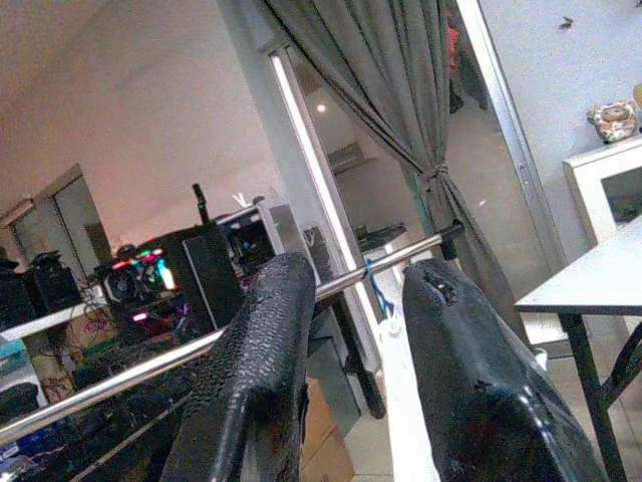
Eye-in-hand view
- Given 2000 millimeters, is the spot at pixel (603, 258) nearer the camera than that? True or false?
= True.
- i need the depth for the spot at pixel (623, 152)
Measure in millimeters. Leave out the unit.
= 1177
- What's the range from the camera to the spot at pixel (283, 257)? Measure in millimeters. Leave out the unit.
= 97
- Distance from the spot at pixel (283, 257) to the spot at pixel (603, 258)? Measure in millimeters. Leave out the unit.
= 999
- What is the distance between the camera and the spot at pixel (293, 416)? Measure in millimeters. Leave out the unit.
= 65
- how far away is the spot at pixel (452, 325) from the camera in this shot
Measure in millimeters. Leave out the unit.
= 70
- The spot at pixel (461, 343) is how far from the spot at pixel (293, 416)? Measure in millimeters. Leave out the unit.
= 30
